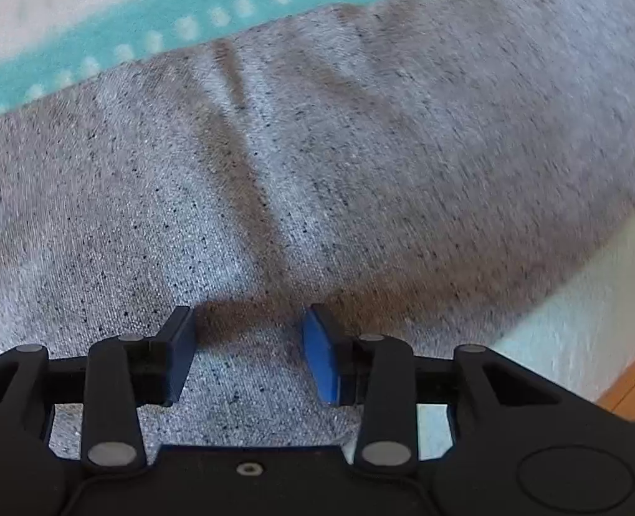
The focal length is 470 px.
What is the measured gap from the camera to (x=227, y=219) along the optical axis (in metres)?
0.184

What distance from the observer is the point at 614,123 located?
216 mm

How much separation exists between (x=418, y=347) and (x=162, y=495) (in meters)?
0.132

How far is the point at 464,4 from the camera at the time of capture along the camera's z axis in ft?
0.775

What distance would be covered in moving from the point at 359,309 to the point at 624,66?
0.233 meters

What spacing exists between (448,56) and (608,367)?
17.0 centimetres

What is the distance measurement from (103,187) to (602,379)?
0.236 m

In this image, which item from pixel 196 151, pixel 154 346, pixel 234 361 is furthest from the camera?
pixel 196 151

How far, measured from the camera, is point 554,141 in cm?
20.9

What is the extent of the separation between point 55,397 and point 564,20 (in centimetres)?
32.1

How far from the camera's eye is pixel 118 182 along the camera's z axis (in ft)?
0.612

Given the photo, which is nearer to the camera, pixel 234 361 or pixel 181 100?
pixel 234 361

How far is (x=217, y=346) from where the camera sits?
0.168 meters

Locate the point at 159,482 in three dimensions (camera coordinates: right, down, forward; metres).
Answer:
(-0.021, 0.032, 0.058)

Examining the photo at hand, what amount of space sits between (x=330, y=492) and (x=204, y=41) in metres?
0.216

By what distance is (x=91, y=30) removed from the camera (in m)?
0.213

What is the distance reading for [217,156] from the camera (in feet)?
0.635

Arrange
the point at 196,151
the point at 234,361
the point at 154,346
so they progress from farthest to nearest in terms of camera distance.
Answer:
the point at 196,151 > the point at 234,361 > the point at 154,346

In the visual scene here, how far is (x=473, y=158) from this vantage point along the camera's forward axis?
201 mm

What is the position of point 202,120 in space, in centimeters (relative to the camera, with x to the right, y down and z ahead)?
(-5.1, -6.1, 19.9)

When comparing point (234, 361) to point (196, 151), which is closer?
point (234, 361)

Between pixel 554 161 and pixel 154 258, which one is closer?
pixel 154 258

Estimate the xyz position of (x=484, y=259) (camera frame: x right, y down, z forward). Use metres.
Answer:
(0.070, 0.002, 0.188)
